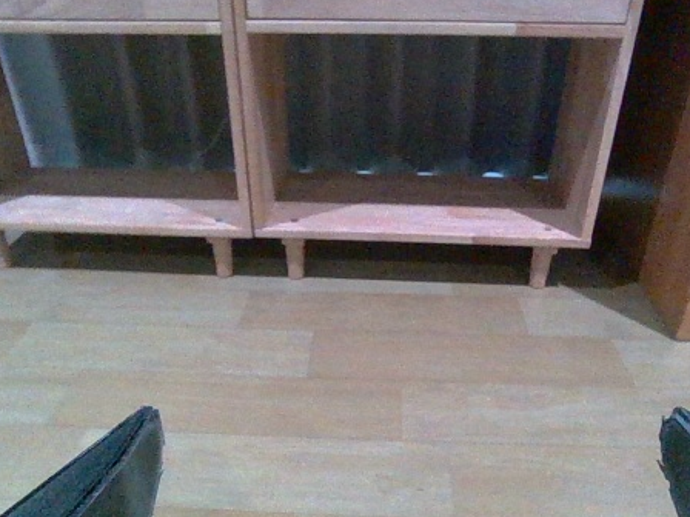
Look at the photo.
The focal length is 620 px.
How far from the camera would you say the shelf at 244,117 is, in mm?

1019 millimetres

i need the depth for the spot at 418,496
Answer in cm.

74.0 centimetres

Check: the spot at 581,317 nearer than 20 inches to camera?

no

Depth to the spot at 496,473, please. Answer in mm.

771 millimetres

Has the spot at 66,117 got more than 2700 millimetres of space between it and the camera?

no

